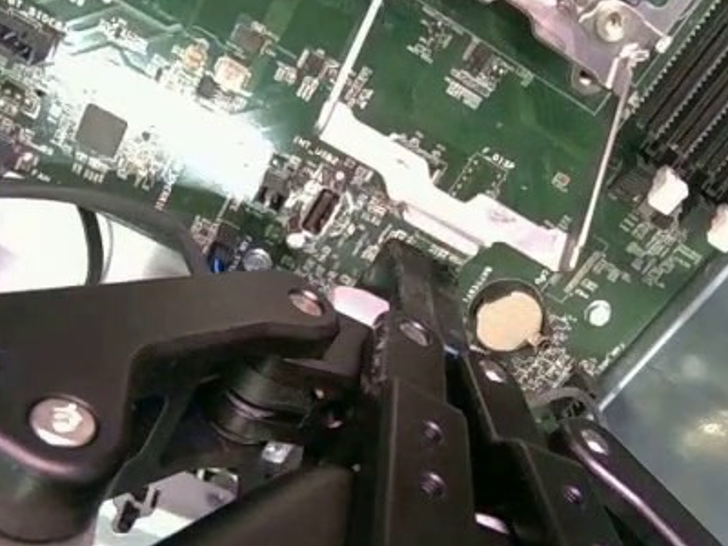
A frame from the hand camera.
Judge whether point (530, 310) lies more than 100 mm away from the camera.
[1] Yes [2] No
1
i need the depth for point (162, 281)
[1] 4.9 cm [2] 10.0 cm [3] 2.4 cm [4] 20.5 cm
2
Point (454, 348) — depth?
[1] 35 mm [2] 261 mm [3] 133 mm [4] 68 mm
3
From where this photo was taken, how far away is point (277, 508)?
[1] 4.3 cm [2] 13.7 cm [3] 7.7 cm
3
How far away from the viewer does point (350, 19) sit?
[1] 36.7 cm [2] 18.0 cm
2
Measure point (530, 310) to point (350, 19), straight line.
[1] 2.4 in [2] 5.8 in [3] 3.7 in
3
